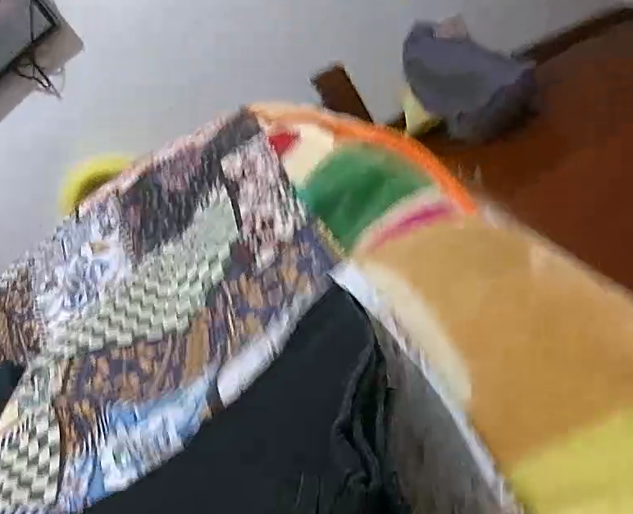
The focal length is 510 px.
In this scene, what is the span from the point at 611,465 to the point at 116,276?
2.216ft

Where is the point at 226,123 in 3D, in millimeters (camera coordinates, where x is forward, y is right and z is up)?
(746, -135, 206)

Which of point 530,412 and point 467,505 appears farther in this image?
point 530,412

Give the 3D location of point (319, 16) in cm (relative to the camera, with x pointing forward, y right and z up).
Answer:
(149.7, 0.0, 77.6)

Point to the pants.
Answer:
(275, 478)

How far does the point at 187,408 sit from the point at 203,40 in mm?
1399

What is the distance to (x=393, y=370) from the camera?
208 millimetres

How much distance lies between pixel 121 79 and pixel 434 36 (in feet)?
3.169

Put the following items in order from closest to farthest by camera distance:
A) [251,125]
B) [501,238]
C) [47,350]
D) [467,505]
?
[467,505] → [501,238] → [47,350] → [251,125]

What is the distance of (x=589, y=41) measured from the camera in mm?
1706

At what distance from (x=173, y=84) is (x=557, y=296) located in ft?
4.844

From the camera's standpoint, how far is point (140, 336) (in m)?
0.461

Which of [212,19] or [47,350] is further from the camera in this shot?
[212,19]

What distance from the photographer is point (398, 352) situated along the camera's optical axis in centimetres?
21.5

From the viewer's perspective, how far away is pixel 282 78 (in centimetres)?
156.1

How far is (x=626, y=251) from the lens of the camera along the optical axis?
91.0 cm

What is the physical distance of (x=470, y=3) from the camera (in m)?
1.592

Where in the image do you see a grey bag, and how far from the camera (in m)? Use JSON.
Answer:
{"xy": [466, 75], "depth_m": 1.375}

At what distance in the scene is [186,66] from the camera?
4.776 ft
